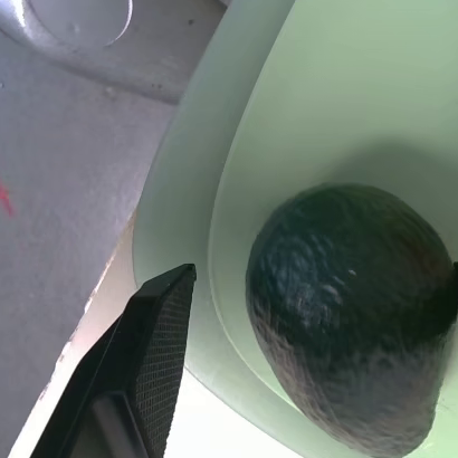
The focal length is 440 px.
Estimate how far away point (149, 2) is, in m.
0.31
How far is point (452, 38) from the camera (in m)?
0.14
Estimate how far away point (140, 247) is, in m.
0.17
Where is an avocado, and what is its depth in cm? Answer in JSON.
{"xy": [353, 303], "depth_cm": 10.4}
